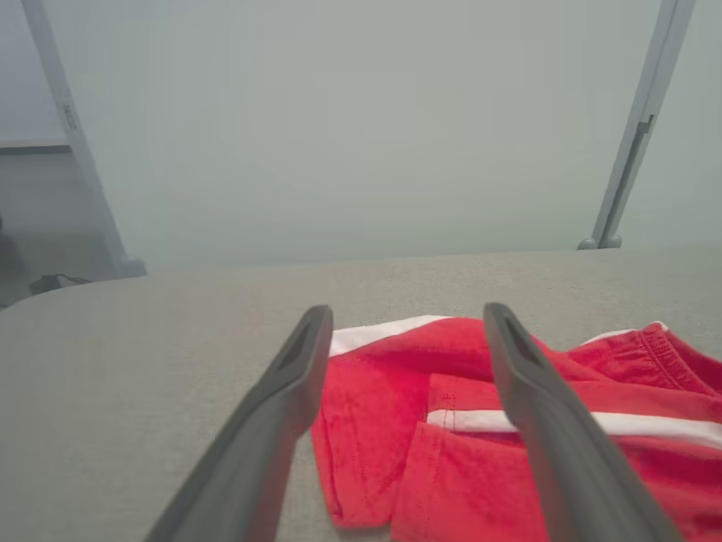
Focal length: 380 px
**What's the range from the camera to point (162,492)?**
22.4 cm from the camera.

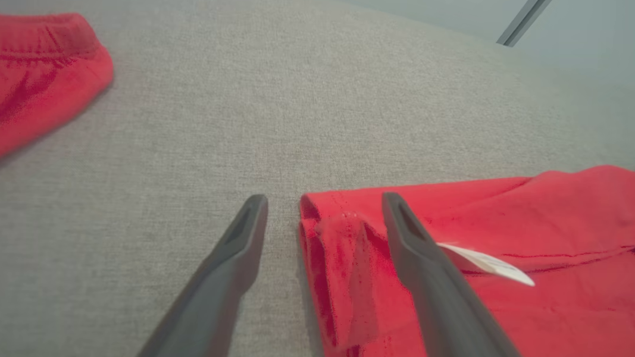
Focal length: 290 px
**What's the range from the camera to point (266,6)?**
27.4 cm from the camera.

